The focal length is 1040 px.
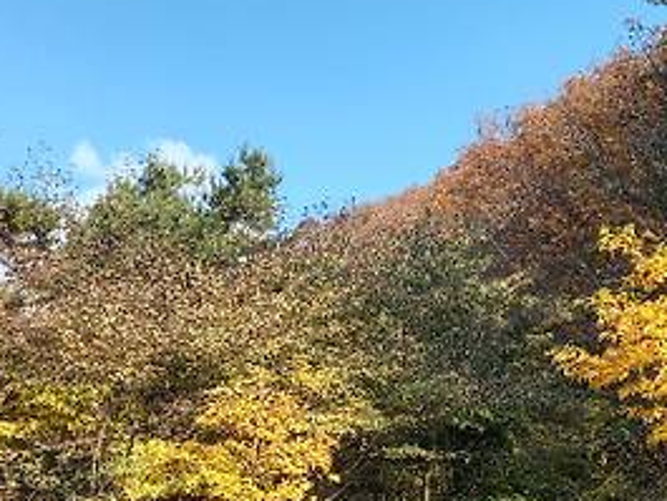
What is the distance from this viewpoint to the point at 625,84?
1203 inches

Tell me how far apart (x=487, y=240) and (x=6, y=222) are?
1280 centimetres

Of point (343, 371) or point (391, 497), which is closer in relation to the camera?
point (343, 371)

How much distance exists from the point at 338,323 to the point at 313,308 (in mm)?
1214

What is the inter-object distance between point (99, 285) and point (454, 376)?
23.3 ft

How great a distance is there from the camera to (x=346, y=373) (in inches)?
709

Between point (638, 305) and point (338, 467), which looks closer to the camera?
point (638, 305)

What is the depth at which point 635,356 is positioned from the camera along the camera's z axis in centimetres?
1040

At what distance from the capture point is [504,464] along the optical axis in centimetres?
2088

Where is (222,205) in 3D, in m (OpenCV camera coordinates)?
(-2.67, -1.05, 26.17)

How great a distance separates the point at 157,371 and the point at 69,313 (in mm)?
1620

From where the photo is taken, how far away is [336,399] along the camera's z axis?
1777 cm

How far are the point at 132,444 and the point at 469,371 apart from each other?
7.99m

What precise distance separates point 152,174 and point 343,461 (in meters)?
8.67

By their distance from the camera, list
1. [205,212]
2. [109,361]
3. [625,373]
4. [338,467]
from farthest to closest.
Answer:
[205,212] → [338,467] → [109,361] → [625,373]

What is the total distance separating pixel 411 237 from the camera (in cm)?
2416

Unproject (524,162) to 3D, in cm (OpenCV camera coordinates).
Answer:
(660, -297, 3601)

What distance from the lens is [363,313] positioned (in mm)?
21114

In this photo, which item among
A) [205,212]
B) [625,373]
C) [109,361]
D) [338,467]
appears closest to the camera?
[625,373]

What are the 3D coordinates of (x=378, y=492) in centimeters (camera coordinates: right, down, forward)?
(93, 493, 2086)

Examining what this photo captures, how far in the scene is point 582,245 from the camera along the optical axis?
2896 centimetres

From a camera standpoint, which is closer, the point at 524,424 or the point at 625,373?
the point at 625,373

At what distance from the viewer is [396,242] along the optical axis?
24.2m
